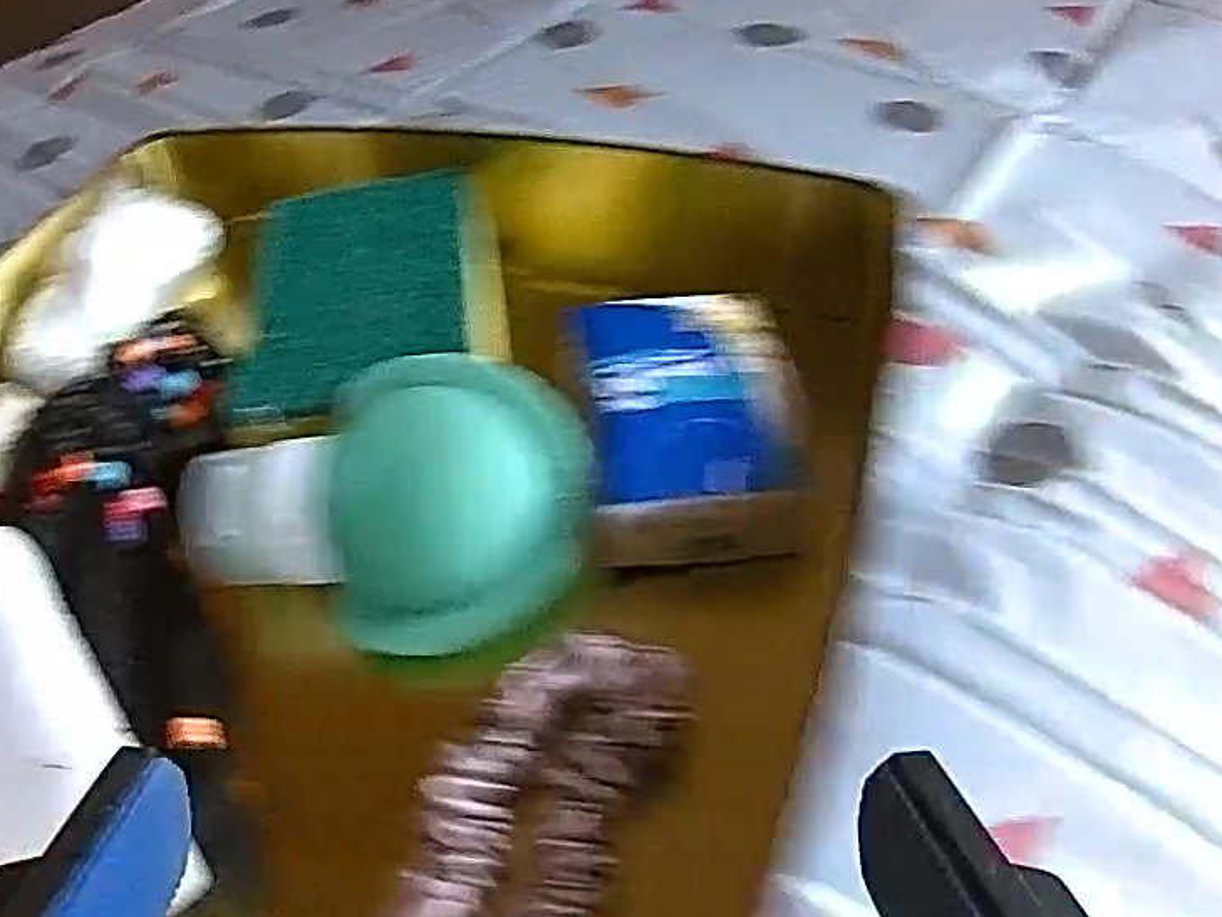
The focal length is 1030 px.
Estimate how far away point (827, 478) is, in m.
0.260
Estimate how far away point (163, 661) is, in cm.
23.2
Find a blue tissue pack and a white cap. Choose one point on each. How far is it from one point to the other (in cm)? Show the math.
Blue tissue pack: at (691, 388), depth ≈ 24.9 cm
White cap: at (253, 508), depth ≈ 23.6 cm
Offset across the image ≈ 10.8 cm
Depth offset = 24.9 - 23.6 = 1.3 cm
Straight-line distance = √(offset across the image² + depth offset²) = √(10.8² + 1.3²) = 10.9 cm
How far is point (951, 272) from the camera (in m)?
0.320
